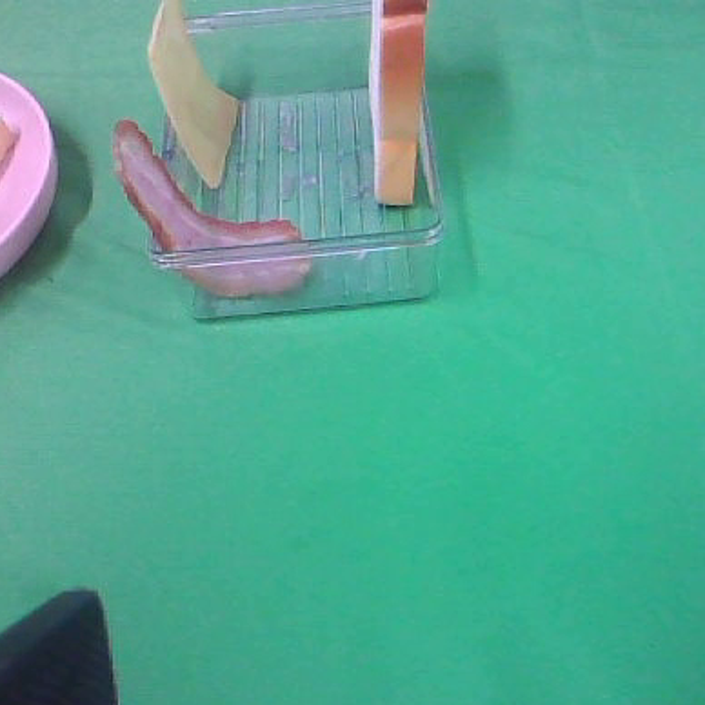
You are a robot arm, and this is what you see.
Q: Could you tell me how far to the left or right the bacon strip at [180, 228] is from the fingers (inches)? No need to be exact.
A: left by 4 inches
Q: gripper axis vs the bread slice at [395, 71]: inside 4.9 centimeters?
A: no
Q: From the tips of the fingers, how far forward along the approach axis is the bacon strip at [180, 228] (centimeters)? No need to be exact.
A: roughly 33 centimeters
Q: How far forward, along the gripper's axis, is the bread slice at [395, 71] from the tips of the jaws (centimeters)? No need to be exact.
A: roughly 34 centimeters
